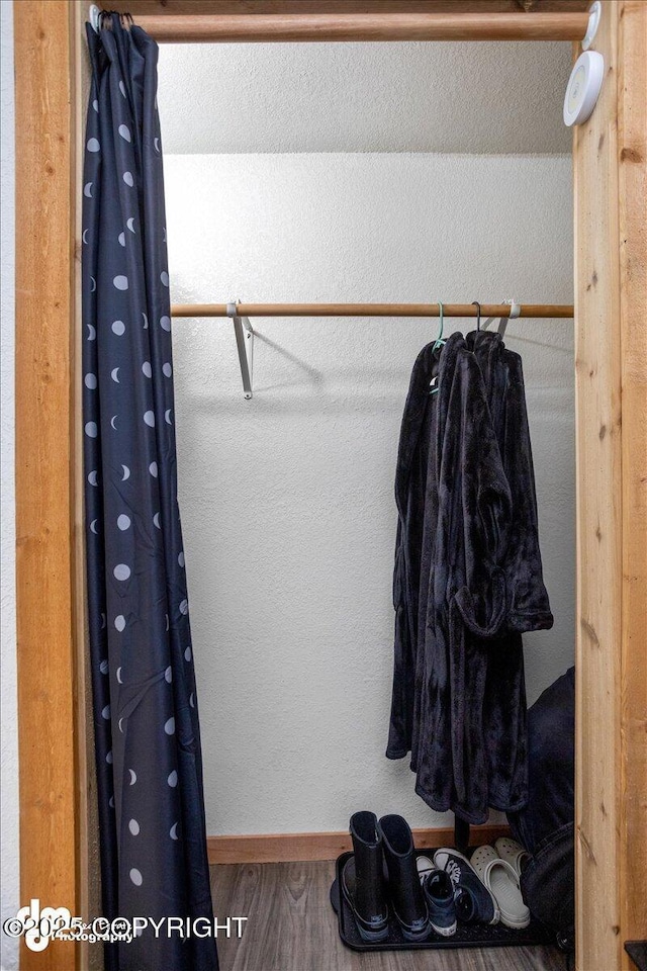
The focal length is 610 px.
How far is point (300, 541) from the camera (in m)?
1.701
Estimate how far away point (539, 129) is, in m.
1.634
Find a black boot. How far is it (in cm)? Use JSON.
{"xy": [366, 879], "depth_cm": 140.0}
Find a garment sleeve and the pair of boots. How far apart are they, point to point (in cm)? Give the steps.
Garment sleeve: pixel (477, 504), depth ≈ 127.4 cm
Pair of boots: pixel (375, 883), depth ≈ 139.7 cm
Difference in the image plane ≈ 89.8 cm
Depth difference = 139.7 - 127.4 = 12.3 cm
Total distance = √(difference in the image plane² + depth difference²) = √(89.8² + 12.3²) = 90.6 cm
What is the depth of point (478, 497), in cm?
127.2
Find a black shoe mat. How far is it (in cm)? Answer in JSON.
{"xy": [434, 939], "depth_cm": 138.8}
